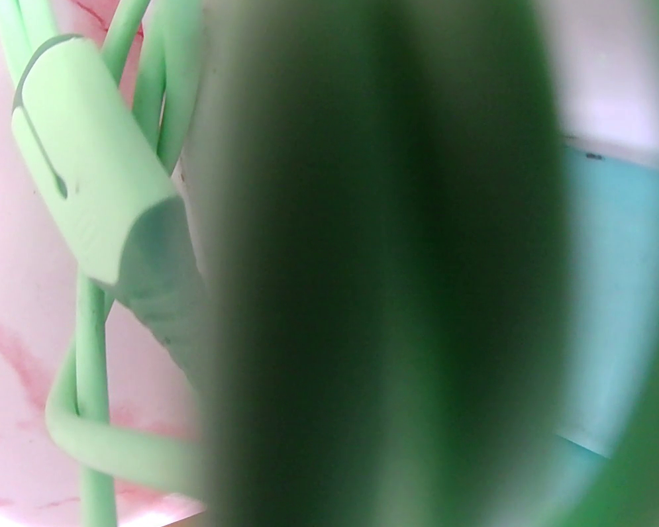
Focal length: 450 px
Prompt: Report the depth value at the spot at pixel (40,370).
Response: 6.3 cm

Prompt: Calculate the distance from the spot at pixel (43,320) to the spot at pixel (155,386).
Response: 2.6 cm

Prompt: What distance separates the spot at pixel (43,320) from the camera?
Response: 6.2 cm

